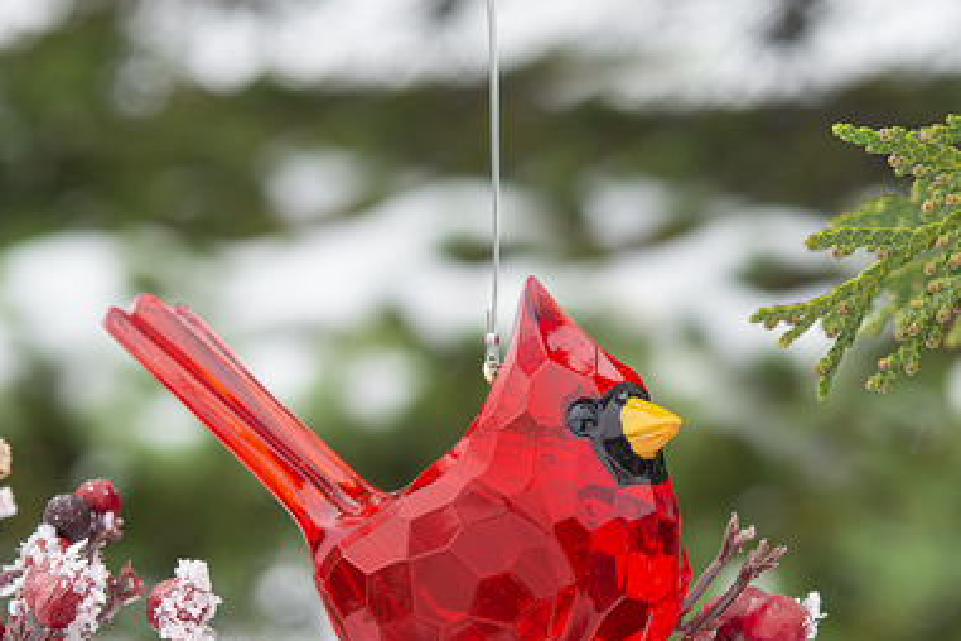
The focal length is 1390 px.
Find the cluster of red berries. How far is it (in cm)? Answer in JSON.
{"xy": [89, 601], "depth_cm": 24.0}
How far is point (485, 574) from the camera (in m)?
0.256
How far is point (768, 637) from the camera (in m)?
0.256
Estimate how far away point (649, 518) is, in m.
0.265
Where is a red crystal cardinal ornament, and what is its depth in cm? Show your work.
Pixel: (475, 526)
Endpoints: (107, 324), (677, 617)
Span in pixels = sqrt((677 - 107)^2 + (617 - 324)^2) = 641 px
Real span: about 12.1 cm
Depth = focal length * real span / span in pixels = 1390 * 12.1 / 641 = 26.2 cm
